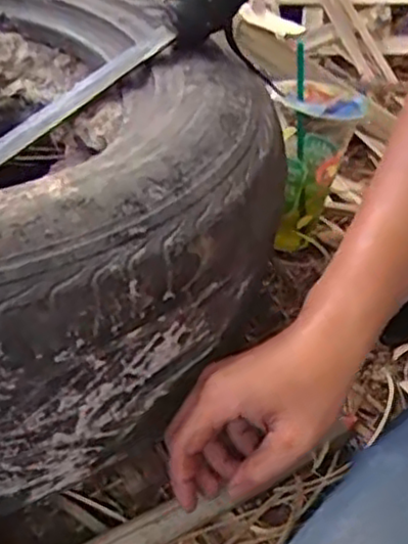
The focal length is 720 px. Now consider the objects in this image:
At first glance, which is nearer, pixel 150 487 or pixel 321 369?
pixel 321 369

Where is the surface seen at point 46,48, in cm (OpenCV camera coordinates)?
(-14.5, -20.3, 67.7)

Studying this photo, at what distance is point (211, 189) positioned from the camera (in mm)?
431

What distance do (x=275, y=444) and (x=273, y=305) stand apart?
28.1 cm

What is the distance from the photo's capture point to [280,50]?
1.01 m

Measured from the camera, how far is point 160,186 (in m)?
0.41

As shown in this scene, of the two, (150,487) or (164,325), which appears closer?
(164,325)

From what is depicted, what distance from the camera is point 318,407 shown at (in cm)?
40.4

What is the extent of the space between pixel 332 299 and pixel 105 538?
20.1cm

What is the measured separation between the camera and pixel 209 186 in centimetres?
43.2

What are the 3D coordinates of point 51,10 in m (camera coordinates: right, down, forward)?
(-0.138, -0.234, 0.670)

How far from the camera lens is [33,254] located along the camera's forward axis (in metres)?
0.36

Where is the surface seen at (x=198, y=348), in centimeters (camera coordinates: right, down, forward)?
(-0.3, 4.8, 44.5)

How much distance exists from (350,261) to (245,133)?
0.387ft

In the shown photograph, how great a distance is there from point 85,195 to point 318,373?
0.16 meters

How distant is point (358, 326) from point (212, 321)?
8.9 cm

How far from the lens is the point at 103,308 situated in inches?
14.51

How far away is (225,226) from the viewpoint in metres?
0.43

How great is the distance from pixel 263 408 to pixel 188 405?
0.146 ft

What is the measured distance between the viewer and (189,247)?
1.324 ft

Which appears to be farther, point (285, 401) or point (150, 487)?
point (150, 487)
